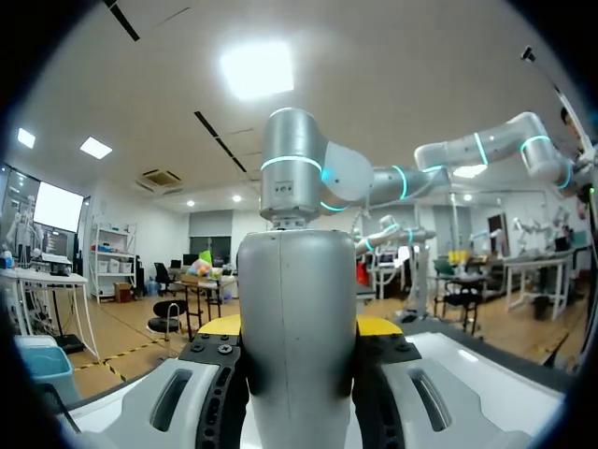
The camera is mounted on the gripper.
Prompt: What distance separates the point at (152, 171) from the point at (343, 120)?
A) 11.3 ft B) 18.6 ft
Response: A)

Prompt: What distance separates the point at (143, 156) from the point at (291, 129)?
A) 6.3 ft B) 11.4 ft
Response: B)

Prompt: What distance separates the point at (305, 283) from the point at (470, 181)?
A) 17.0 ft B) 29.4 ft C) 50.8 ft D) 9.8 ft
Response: A)

